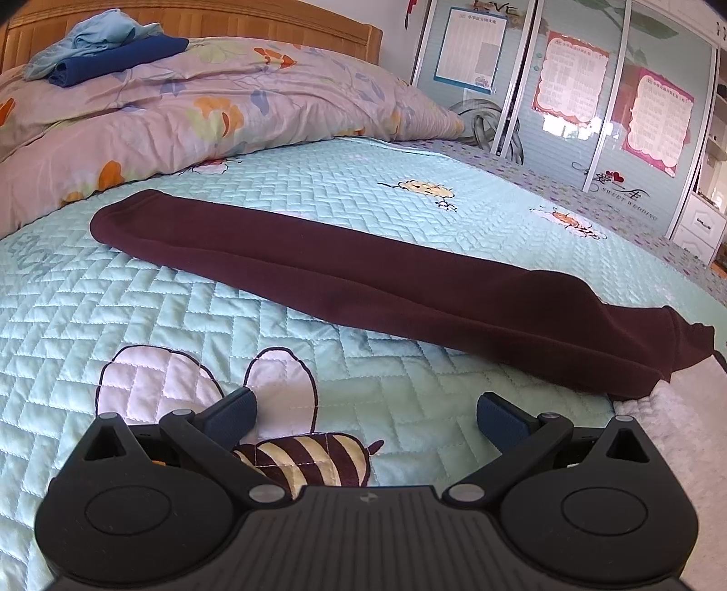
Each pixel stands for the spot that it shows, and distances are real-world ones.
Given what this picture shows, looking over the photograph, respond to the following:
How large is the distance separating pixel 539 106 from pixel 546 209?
1814 millimetres

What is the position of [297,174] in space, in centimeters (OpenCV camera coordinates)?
(-9.4, -18.3, 41.9)

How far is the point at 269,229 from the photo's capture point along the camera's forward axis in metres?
0.252

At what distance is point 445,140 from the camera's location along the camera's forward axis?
4.104 ft

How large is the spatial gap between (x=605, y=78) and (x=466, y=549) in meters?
2.516

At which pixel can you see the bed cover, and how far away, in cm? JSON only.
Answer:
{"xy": [136, 291], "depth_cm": 17.3}

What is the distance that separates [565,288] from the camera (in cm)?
22.2

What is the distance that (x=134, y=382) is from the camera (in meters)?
0.125

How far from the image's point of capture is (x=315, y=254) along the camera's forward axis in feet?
0.781

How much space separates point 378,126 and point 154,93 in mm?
565

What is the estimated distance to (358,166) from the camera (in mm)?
512

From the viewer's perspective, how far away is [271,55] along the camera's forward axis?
1.838 ft

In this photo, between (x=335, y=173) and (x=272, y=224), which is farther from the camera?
(x=335, y=173)

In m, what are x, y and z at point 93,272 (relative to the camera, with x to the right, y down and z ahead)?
(-0.192, -0.028, 0.177)

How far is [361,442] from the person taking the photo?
5.26 inches

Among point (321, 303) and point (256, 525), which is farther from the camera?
point (321, 303)

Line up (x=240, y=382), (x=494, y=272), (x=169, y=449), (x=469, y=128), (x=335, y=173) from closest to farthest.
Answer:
(x=169, y=449), (x=240, y=382), (x=494, y=272), (x=335, y=173), (x=469, y=128)

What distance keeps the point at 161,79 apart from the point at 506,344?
58.5cm
